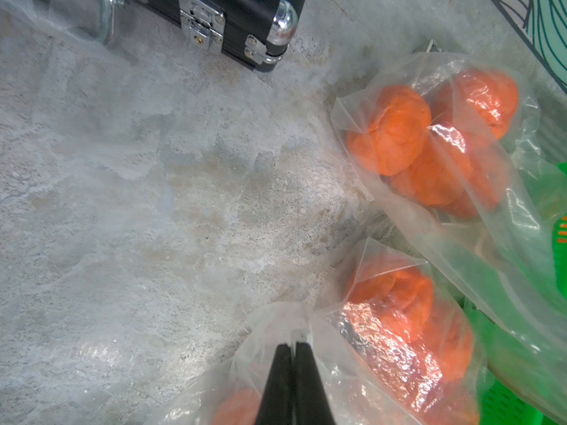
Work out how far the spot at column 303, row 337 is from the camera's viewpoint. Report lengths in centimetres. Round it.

20

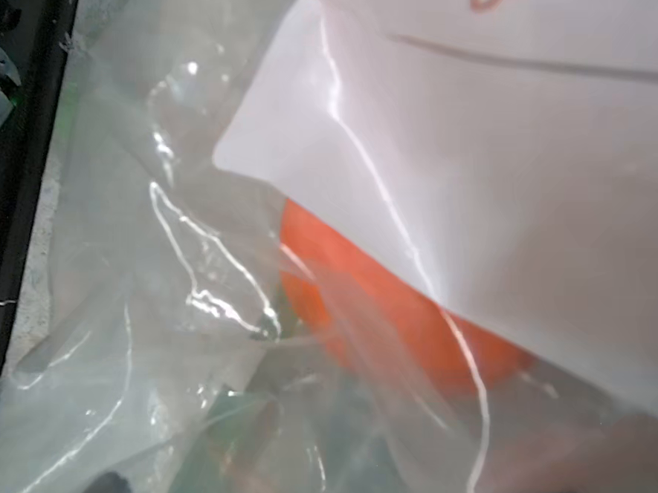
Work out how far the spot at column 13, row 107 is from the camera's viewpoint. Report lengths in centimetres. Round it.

23

